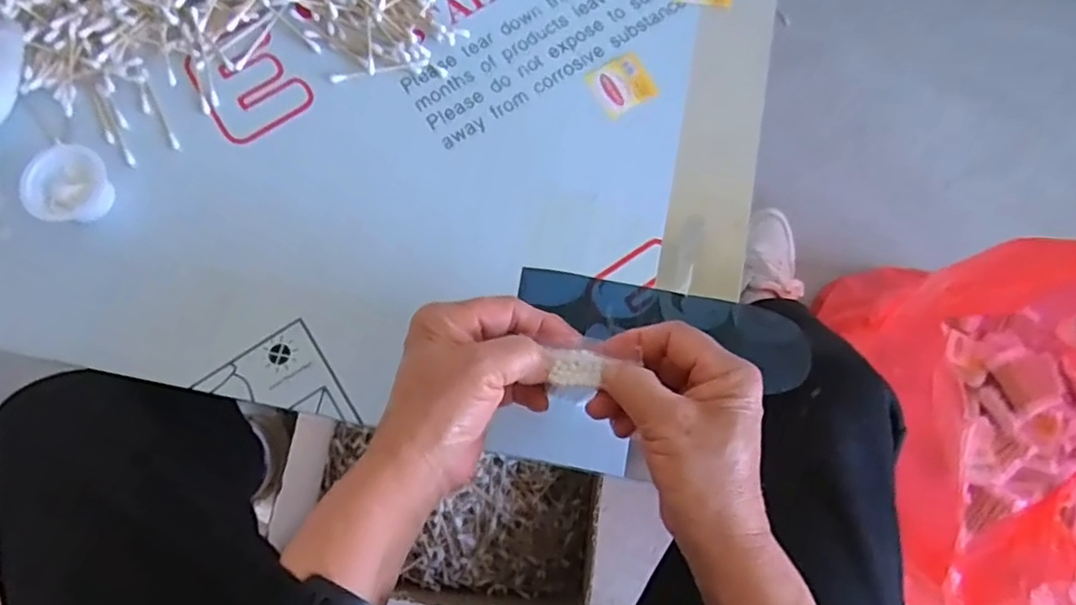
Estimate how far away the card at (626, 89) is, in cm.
47.8
